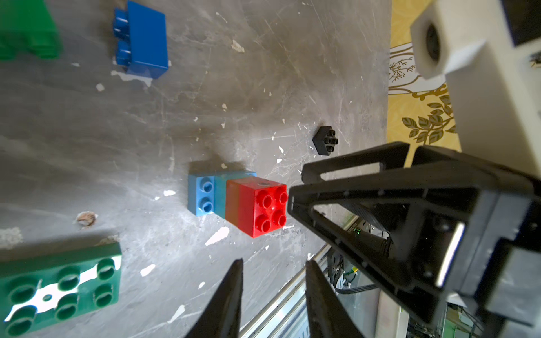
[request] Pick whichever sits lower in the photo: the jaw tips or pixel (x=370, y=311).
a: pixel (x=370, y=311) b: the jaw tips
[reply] a
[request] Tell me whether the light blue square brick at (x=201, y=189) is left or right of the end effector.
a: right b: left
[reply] b
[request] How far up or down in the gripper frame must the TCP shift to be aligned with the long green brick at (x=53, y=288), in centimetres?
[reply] down 1.6 cm
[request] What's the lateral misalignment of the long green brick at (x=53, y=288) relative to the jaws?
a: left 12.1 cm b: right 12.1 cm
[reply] a
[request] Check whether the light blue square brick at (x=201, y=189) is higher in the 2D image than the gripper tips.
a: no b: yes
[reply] b
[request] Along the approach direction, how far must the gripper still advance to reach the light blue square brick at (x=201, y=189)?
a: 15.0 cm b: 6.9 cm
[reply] b
